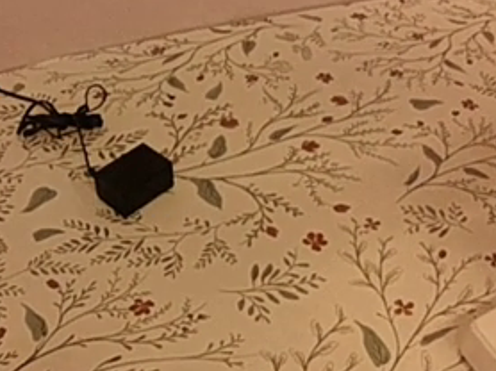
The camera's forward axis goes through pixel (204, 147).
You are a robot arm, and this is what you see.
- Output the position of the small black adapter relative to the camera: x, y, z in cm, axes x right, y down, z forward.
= (-4.6, 2.0, 43.9)
